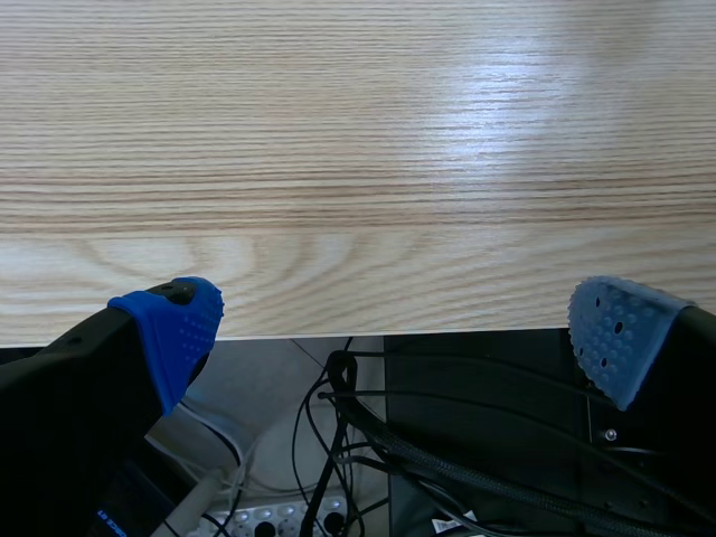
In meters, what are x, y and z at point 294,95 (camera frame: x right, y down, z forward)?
(-0.023, -0.063, 0.152)

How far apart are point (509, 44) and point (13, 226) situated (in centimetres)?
18.2

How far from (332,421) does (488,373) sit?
1.728 feet

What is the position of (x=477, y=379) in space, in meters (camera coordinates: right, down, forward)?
(0.096, 0.085, 0.364)

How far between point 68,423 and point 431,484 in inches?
12.91

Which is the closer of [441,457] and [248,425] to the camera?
[441,457]

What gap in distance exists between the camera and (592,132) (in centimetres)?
15.5

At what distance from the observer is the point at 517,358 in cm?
36.8

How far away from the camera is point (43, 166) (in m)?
0.147

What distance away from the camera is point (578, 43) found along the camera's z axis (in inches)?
6.21

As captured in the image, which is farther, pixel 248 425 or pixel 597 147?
pixel 248 425

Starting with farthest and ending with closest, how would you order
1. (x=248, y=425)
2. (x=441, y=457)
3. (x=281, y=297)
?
(x=248, y=425) > (x=441, y=457) > (x=281, y=297)

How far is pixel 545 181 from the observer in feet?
0.503

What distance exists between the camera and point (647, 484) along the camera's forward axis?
0.355 metres

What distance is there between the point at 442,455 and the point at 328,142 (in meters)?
0.293

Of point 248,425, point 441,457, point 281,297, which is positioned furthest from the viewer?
point 248,425

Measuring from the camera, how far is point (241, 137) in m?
0.151

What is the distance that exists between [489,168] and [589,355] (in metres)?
0.076

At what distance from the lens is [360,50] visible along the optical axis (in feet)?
0.507

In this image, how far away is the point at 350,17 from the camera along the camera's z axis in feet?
0.510

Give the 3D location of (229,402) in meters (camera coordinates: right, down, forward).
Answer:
(-0.255, 0.240, 0.847)

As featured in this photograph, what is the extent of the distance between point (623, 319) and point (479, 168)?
0.080 metres

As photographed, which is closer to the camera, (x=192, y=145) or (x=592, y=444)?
(x=192, y=145)
